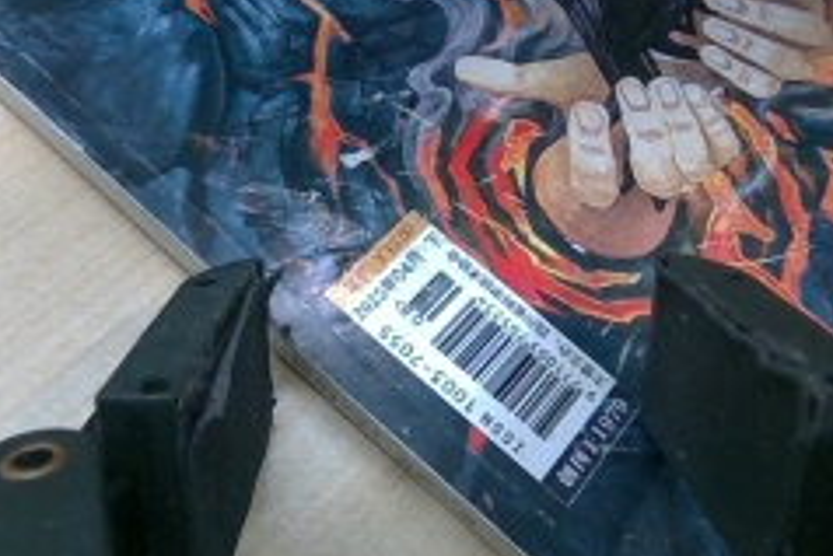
Next: the barcode seen at (477, 344) or the cover seen at (442, 71), which is closer to the camera?
A) the barcode
B) the cover
A)

From the image, estimate how long the barcode seen at (477, 344) really is.
A) 7.2 cm
B) 3.7 cm
C) 1.9 cm
C)

